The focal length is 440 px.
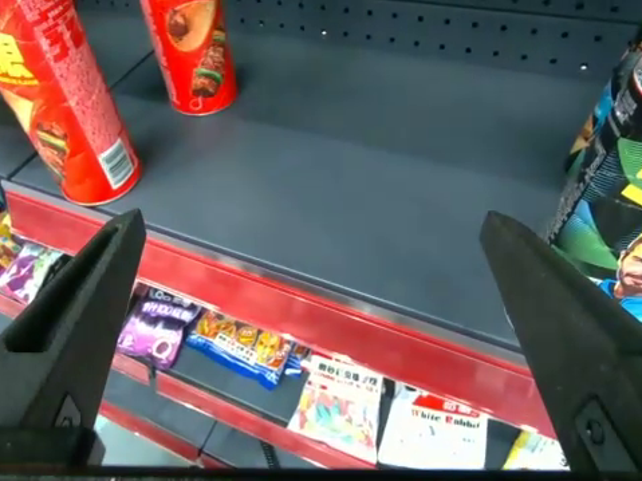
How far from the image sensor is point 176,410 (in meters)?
1.010

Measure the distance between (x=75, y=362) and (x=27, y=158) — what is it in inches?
14.65

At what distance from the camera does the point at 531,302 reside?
4.28 inches

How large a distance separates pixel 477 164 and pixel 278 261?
0.585 ft

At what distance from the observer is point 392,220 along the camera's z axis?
12.53 inches

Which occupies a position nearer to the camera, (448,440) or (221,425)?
(448,440)

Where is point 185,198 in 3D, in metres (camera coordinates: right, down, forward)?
(-0.104, -0.032, 0.331)

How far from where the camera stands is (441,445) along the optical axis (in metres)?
0.593

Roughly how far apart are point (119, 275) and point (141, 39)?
495 millimetres

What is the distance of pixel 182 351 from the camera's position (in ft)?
2.240

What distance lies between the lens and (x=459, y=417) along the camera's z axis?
23.80 inches

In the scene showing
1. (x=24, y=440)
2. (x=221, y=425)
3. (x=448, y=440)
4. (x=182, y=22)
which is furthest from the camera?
(x=221, y=425)

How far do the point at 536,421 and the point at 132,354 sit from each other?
1.966 ft

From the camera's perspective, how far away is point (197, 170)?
35.3 cm

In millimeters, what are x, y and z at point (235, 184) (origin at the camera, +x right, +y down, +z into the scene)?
(-68, -44, 343)

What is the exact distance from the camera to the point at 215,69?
0.374 m

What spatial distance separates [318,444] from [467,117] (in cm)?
46.4

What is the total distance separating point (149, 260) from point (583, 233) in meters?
0.261

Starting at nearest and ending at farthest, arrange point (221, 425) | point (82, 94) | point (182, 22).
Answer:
point (82, 94)
point (182, 22)
point (221, 425)

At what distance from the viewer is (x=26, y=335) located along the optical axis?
77 millimetres

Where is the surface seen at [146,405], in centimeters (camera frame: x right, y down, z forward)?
(-41.5, 39.4, 101.7)

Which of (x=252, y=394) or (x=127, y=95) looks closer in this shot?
(x=127, y=95)

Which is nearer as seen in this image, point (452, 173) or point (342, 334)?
point (342, 334)
